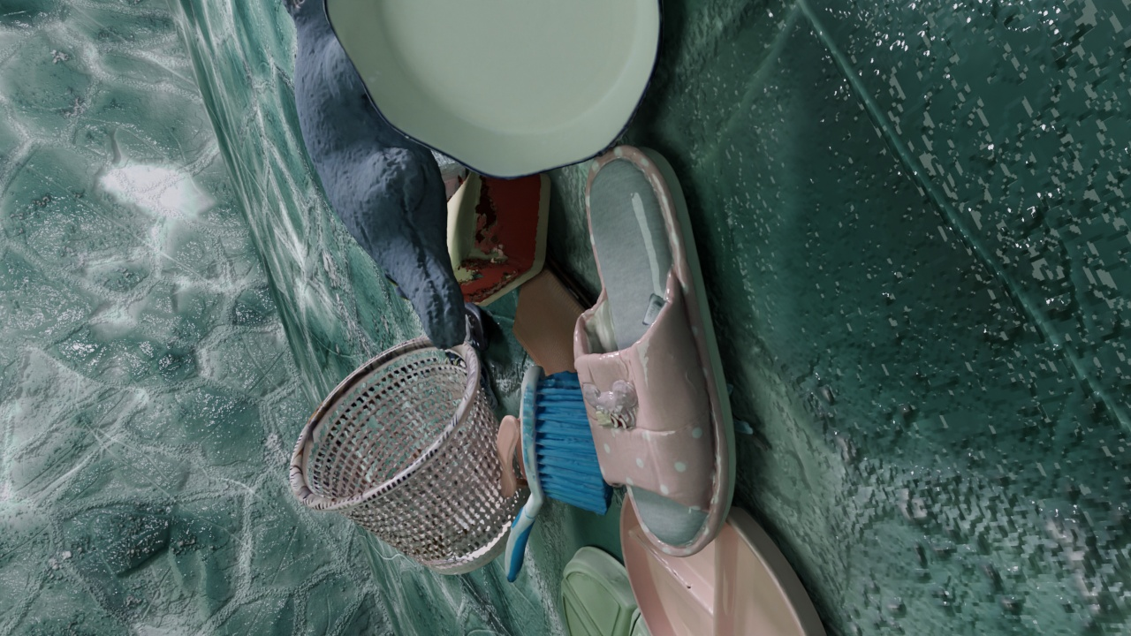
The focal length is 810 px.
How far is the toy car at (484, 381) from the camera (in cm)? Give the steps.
Endpoints: (446, 350), (498, 406)
Physical size ~ 8.8 cm
Size in pixels = sqrt((498 - 446)**2 + (406 - 350)**2) = 76 px
Depth = focal length * physical size / size in pixels = 810 * 8.8 / 76 = 93.8 cm
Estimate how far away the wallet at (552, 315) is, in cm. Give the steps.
Endpoints: (560, 265), (538, 365)
Physical size ~ 8.7 cm
Size in pixels = sqrt((560 - 538)**2 + (365 - 265)**2) = 102 px
Depth = focal length * physical size / size in pixels = 810 * 8.7 / 102 = 69.1 cm
